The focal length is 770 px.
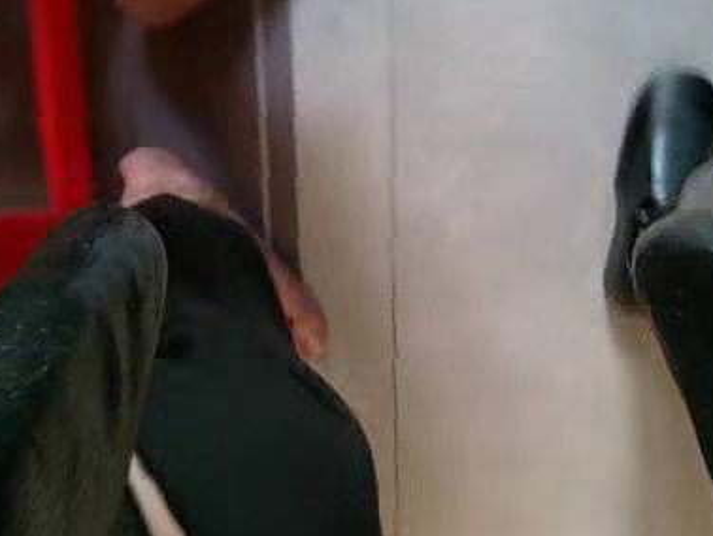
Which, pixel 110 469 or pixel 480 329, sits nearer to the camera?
pixel 110 469

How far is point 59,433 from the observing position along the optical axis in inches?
2.61

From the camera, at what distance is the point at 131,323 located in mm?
86

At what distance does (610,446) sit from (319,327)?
0.28 meters

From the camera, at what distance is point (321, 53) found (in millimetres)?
656

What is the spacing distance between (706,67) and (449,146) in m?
0.21

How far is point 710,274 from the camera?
8.6cm

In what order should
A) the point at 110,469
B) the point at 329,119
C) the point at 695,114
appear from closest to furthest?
1. the point at 110,469
2. the point at 695,114
3. the point at 329,119

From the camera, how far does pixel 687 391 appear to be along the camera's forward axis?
0.306 feet

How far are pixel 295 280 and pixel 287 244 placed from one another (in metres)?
0.03

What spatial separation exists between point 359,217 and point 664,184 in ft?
0.83

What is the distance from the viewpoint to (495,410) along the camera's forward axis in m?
0.69

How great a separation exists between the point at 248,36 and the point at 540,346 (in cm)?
37.3

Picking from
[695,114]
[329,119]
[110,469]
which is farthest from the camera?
[329,119]

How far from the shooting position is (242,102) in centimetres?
67.5

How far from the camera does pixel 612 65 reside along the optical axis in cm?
61.5

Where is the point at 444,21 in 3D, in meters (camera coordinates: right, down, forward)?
(0.074, -0.208, 0.632)

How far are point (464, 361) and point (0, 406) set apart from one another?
64.4cm

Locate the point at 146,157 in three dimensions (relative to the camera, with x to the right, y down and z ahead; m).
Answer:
(-0.187, -0.098, 0.674)

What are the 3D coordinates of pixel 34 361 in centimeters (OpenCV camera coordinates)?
(-2.7, 0.8, 6.5)

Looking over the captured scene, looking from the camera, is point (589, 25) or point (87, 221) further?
point (589, 25)

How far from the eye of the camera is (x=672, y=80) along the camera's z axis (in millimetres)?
604

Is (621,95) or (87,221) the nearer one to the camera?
(87,221)
